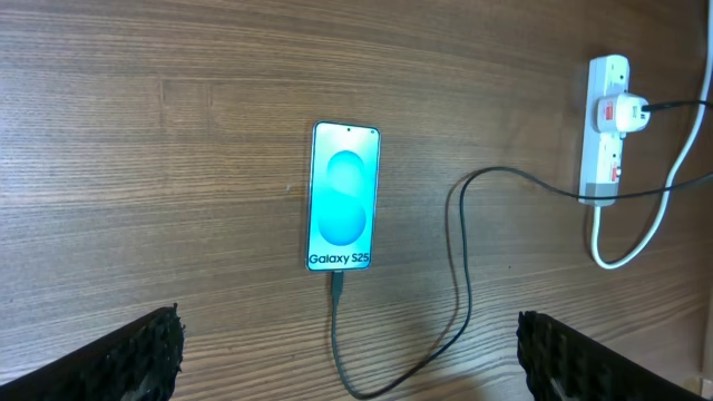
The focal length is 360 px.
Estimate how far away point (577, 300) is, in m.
0.545
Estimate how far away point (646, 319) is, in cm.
63.1
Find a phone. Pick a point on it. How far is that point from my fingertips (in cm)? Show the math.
Where the fingertips would meet: pixel (353, 329), depth: about 9.5 cm
Phone: pixel (345, 144), depth: about 35.5 cm
Ahead = object depth - fingertip depth = 35.5 - 9.5 = 26.0 cm
Right of the fingertips: about -1.1 cm
Down from the fingertips: about -9.0 cm
Straight-line distance = sqrt(ahead^2 + right^2 + down^2) = sqrt(26.0^2 + (-1.1)^2 + (-9.0)^2) = 27.5 cm
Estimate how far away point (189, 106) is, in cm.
30.4
